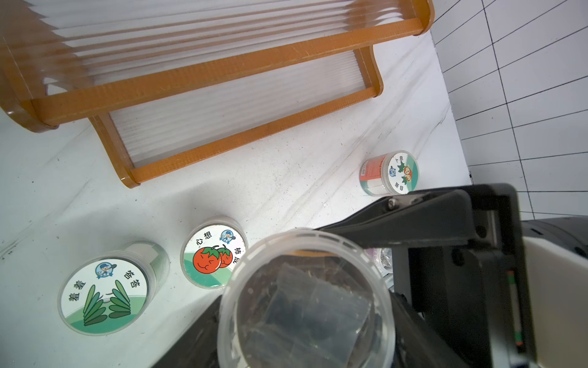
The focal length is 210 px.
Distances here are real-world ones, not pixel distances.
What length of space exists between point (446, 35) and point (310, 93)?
0.45 metres

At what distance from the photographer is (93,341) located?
28.9 cm

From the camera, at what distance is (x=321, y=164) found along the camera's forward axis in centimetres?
42.4

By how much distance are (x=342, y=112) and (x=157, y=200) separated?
1.231ft

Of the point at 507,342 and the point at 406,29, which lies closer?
the point at 507,342

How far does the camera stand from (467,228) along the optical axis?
0.289ft

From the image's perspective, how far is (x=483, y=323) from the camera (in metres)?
0.08

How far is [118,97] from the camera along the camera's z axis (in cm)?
18.5

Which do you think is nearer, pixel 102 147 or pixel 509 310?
pixel 509 310

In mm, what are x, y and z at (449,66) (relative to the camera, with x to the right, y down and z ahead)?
(411, -316, 588)

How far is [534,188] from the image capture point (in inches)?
21.04

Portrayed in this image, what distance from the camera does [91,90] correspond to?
182 mm

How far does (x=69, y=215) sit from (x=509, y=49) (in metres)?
0.89

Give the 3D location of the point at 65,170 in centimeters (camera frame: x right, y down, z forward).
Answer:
(-32.7, -1.8, 28.3)

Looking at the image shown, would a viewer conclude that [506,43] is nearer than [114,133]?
No

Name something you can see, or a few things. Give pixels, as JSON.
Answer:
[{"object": "seed container", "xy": [305, 303]}]

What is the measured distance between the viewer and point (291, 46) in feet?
0.81

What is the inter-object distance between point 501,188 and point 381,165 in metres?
0.31
